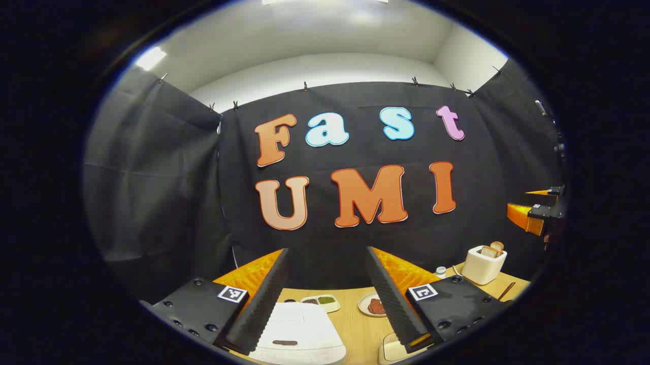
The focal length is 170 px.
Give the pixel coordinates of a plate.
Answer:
(363, 306)

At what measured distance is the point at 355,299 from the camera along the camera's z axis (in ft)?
1.784

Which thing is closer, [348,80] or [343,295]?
[343,295]

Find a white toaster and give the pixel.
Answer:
(483, 264)

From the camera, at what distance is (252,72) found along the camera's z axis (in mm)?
1211

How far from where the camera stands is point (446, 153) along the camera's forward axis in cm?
64.4

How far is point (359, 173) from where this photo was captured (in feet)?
2.516

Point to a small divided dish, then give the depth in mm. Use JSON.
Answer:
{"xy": [321, 301], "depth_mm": 548}

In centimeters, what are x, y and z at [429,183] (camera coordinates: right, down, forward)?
(50.3, -0.1, 65.7)

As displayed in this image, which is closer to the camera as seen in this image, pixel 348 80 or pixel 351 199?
pixel 351 199

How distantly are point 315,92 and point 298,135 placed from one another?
381 millimetres

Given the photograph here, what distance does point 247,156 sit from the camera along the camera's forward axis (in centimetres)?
98.6

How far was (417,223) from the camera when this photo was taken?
0.650m

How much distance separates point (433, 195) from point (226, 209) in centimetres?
123.6

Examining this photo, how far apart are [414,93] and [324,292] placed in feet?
4.463

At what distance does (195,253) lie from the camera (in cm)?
58.8

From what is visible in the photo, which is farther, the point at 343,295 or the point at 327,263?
the point at 327,263

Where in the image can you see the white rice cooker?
[299, 332]

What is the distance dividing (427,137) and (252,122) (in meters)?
1.128

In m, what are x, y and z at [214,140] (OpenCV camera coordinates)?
(-0.800, -0.359, 0.953)

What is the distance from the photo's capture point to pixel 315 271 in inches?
30.45
